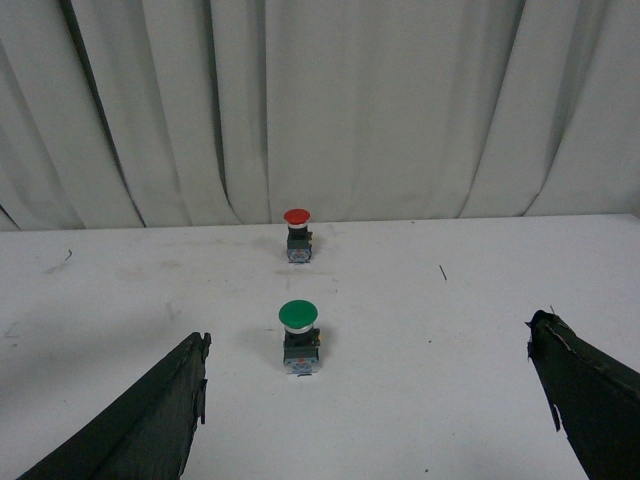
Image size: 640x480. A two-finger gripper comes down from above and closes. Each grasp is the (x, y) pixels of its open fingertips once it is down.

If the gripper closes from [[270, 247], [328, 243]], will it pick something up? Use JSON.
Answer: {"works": false, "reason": "misses"}

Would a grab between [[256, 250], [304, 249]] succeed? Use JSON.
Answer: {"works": false, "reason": "misses"}

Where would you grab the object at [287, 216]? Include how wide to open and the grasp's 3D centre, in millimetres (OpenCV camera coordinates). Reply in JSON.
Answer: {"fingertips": [[279, 233], [317, 231]], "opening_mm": 56, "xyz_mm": [-33, -18, 594]}

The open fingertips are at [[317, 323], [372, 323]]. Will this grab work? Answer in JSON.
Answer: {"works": false, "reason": "finger_hits_object"}

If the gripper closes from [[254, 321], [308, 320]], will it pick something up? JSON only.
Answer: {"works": false, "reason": "finger_hits_object"}

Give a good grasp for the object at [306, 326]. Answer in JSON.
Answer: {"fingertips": [[272, 334], [329, 333]]}

